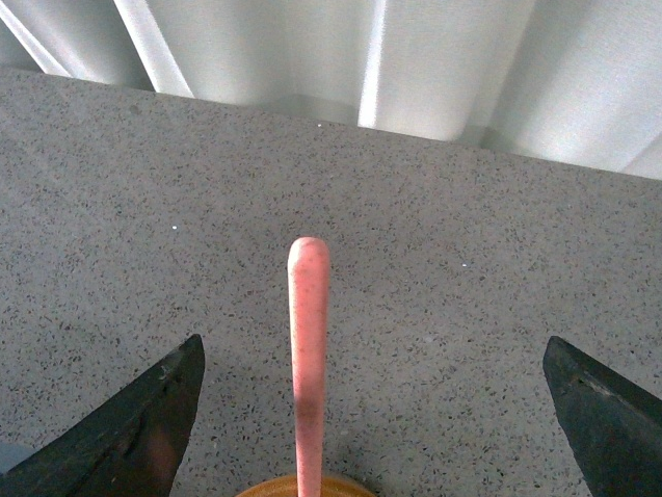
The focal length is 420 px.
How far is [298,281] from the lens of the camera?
7.4 centimetres

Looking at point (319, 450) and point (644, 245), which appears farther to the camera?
point (644, 245)

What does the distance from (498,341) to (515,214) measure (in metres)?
0.105

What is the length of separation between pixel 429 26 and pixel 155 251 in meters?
0.251

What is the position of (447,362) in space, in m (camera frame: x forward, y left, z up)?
(0.268, -0.076, -0.074)

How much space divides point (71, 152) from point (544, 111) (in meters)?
0.402

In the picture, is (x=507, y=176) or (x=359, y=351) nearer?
(x=359, y=351)

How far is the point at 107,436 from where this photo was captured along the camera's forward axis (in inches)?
2.57

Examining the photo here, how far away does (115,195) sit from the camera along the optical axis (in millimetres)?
340

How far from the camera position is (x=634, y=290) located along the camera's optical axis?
288mm

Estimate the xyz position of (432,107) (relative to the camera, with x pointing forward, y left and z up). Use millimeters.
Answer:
(336, -83, 114)

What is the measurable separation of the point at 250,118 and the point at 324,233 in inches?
5.51

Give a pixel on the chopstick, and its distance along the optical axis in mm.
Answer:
[308, 363], 85 mm

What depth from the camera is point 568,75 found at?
296 millimetres

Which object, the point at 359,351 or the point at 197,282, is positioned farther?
the point at 197,282

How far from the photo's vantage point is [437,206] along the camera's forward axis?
32.6 cm

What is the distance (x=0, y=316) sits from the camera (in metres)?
0.293

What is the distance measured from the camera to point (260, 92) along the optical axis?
1.264 ft
